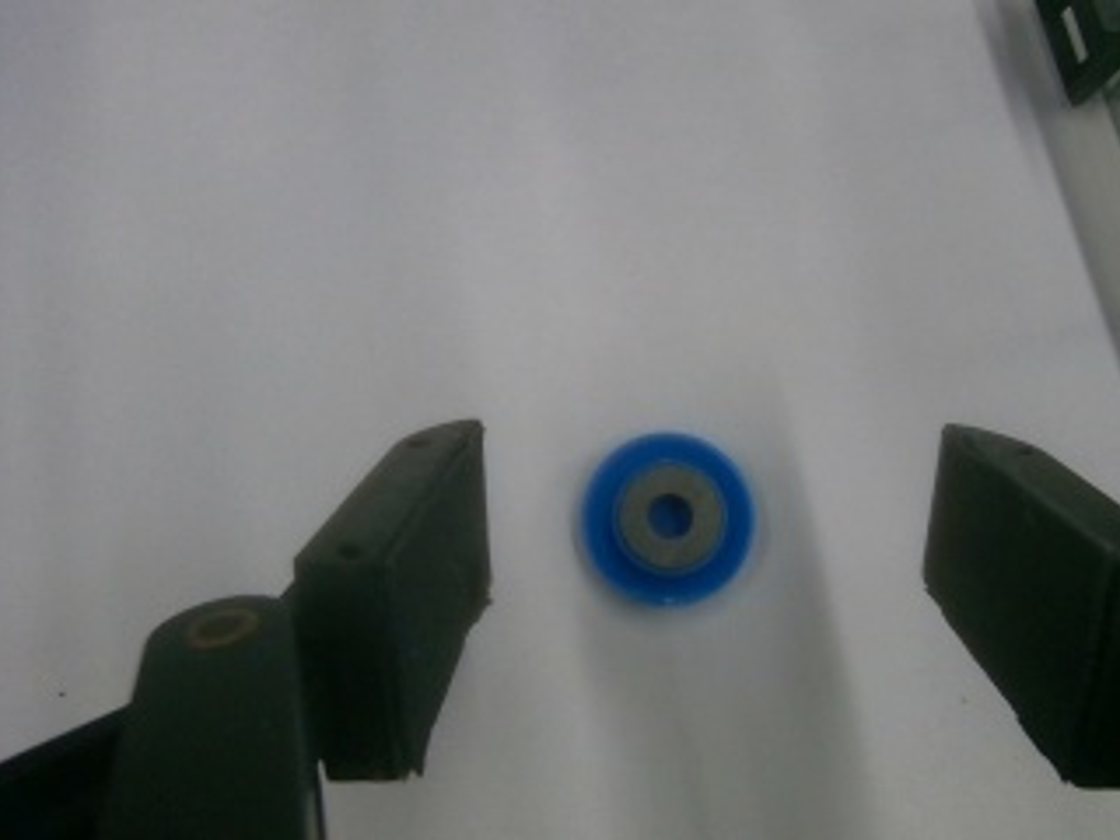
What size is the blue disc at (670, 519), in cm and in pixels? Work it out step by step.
True span ≈ 2.9 cm
Endpoints: (582, 519), (754, 519)
Apparent span = 754 - 582 = 172 px
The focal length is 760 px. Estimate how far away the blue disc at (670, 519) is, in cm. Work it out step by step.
Distance from the camera = focal length * true span / apparent span = 760 * 2.9 / 172 = 12.8 cm
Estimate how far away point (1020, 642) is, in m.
0.080
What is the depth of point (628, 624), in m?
0.131
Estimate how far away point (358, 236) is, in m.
0.144
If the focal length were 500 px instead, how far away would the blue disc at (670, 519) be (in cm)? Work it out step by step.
Distance from the camera = focal length * true span / apparent span = 500 * 2.9 / 172 = 8.4 cm
